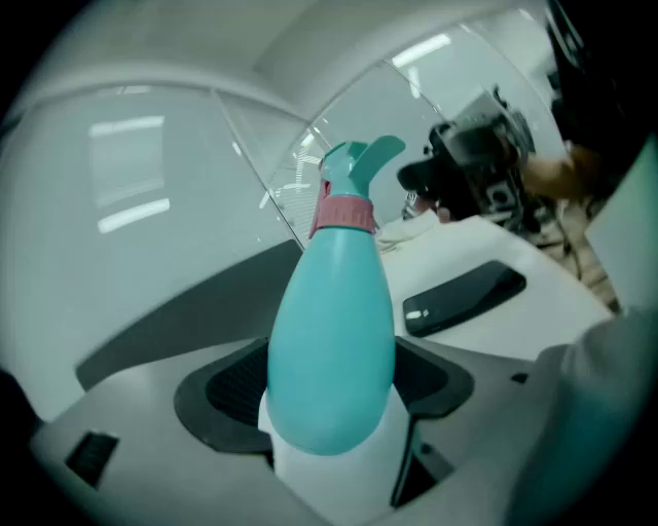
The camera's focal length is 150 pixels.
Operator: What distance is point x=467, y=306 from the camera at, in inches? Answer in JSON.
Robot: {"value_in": 5.2}
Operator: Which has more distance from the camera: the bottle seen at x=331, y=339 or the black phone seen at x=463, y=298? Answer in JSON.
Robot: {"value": "black phone"}
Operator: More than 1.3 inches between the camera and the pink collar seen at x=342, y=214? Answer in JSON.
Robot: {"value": true}
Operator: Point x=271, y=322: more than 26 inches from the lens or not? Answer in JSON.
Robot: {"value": false}
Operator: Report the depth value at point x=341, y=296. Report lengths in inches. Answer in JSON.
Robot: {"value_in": 2.3}
